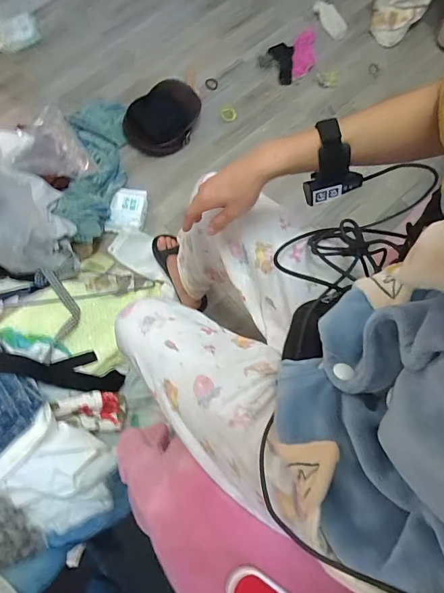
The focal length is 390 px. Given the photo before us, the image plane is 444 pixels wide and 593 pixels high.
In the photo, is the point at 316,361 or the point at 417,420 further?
the point at 316,361

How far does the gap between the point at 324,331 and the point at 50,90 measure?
134.1cm

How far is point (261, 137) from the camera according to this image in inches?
48.85

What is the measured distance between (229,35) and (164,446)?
1288 mm

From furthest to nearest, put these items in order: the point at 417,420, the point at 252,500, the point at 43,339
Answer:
the point at 43,339, the point at 252,500, the point at 417,420

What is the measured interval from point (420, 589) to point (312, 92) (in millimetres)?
1296

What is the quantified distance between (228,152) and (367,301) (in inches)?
37.81

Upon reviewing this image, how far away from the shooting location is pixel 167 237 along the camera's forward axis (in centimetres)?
107.5

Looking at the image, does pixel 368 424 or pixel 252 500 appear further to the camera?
pixel 252 500

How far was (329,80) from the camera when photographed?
1259 millimetres

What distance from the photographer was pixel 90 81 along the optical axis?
4.401 ft

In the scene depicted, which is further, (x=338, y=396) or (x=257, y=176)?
(x=257, y=176)

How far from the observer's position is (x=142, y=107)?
1.18 metres

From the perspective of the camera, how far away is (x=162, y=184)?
4.087 feet

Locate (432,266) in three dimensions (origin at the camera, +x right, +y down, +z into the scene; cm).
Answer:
(12.1, -1.7, 22.2)

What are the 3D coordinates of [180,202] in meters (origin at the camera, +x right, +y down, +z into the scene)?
(-0.118, -0.266, 1.102)

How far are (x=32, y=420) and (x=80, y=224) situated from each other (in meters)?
0.52

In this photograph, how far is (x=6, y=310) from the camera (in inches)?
33.67

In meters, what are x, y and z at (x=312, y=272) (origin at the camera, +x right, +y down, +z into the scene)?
(0.133, -0.035, 0.569)

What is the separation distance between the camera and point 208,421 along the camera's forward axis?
50.5 cm

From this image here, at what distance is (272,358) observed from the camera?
557 mm

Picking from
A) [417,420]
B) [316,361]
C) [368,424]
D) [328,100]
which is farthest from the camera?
[328,100]

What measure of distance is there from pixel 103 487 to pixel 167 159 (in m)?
0.92
